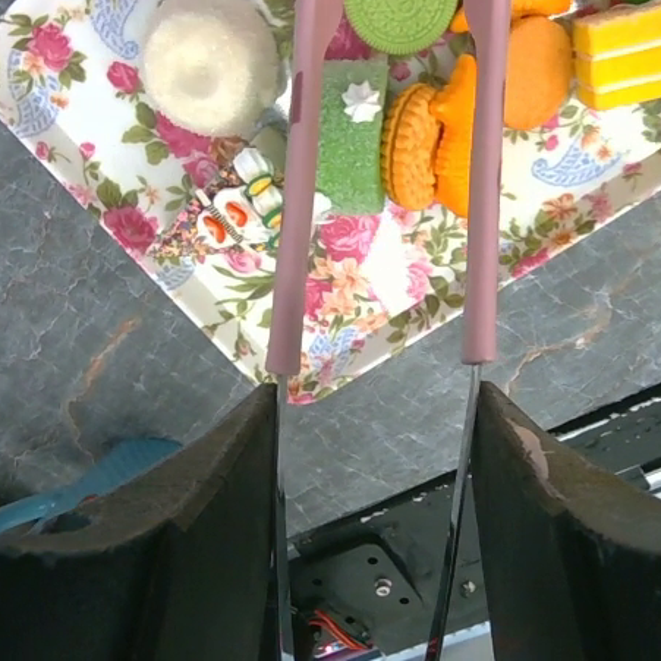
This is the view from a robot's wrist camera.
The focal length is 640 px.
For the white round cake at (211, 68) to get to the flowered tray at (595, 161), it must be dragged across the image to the right.
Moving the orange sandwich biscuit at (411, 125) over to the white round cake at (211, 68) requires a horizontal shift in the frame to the left.
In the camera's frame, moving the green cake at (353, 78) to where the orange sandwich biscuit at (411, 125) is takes 2.1 cm right, 1.7 cm down and 0.2 cm forward.
